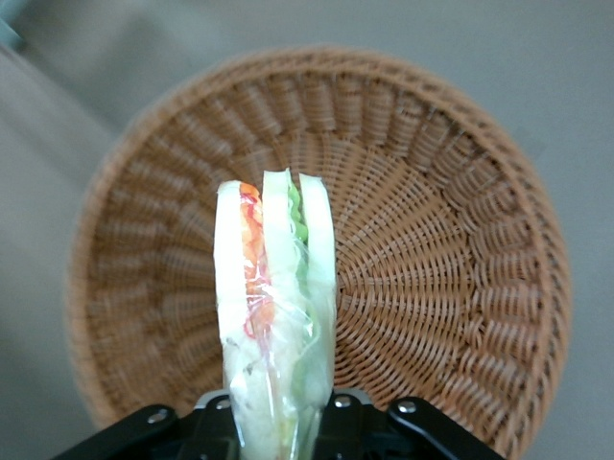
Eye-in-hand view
Operator: Can you tell if pixel <508, 437> is closer to the camera than pixel <21, 189>? Yes or no?
Robot: Yes
Operator: Which has the larger distance to the camera, pixel <366, 415> or pixel <565, 42>? Reply in plain English.
Robot: Of pixel <366, 415> and pixel <565, 42>, the camera is farther from pixel <565, 42>.
Operator: Checking: how far is pixel <442, 403> from pixel <318, 23>? Reply in plain English.
Robot: In the real scene, pixel <442, 403> and pixel <318, 23> are separated by 0.282 metres, point to point.
Operator: Estimate how far from the lens pixel <318, 23> is. Reply in plain English.
Robot: Pixel <318, 23> is at a depth of 0.275 metres.
Operator: I need the actual distance from pixel <366, 415> to pixel <565, 42>, not the on-screen one. Reply in plain English.
Robot: The distance of pixel <366, 415> from pixel <565, 42> is about 0.296 metres.
